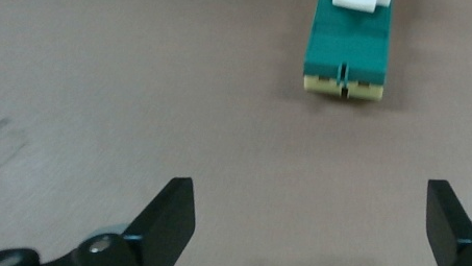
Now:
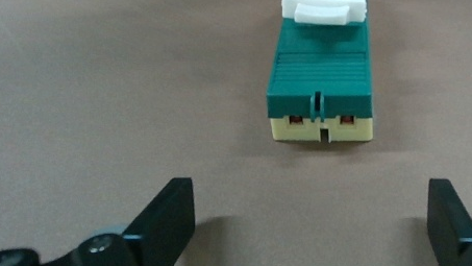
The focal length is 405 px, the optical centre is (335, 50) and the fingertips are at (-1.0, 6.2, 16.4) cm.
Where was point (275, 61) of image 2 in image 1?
[313, 29]
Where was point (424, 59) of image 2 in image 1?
[436, 30]
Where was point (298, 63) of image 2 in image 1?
[331, 34]
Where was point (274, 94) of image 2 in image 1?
[310, 60]
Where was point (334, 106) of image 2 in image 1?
[356, 76]
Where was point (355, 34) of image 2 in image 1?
[380, 12]
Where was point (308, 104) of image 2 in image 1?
[336, 71]
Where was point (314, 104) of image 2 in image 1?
[340, 72]
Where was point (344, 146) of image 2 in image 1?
[358, 102]
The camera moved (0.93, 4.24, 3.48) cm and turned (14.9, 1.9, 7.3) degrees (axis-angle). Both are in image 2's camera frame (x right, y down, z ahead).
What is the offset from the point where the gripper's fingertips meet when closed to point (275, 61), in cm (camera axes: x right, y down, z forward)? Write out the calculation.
In image 1: (313, 29)
Lens distortion: small
Without the rotation = (313, 29) rotated by (-14.9, -1.9, -7.3) degrees = (303, 139)
Disparity in y = 139 - 61 = 78 px
Pixels from centre = 139 - 50 = 89 px
Depth = (focal length * move down - pixels from centre * move ahead) / disparity = (405 * 4.24 - 89 * 3.48) / 78 = (1717.2 - 309.72) / 78 = 1407.48 / 78 = 18.0 cm
Right of the camera = (x - centre x) * depth / focal length = (275 - 335) * 18.0 / 405 = -2.7 cm
Down from the camera = (y - centre y) * depth / focal length = (61 - 50) * 18.0 / 405 = 0.5 cm
From the fingertips = (right, down, depth) - fingertips = (-2.7, 0.5, 18.0) - (-1.0, 6.2, 16.4) = (-1.7, -5.7, 1.6) cm
Is that point where the fingertips would close? no
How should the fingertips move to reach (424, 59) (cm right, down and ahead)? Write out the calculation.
In image 1: (436, 30)
Lens distortion: small
Without the rotation = (436, 30) rotated by (-14.9, -1.9, -7.3) degrees = (427, 124)
Disparity in y = 124 - 59 = 65 px
Pixels from centre = 124 - 50 = 74 px
Depth = (focal length * move down - pixels from centre * move ahead) / disparity = (405 * 4.24 - 74 * 3.48) / 65 = (1717.2 - 257.52) / 65 = 1459.68 / 65 = 22.5 cm
Right of the camera = (x - centre x) * depth / focal length = (424 - 335) * 22.5 / 405 = 4.9 cm
Down from the camera = (y - centre y) * depth / focal length = (59 - 50) * 22.5 / 405 = 0.5 cm
From the fingertips = (right, down, depth) - fingertips = (4.9, 0.5, 22.5) - (-1.0, 6.2, 16.4) = (5.9, -5.7, 6.1) cm
Is that point where the fingertips would close? no
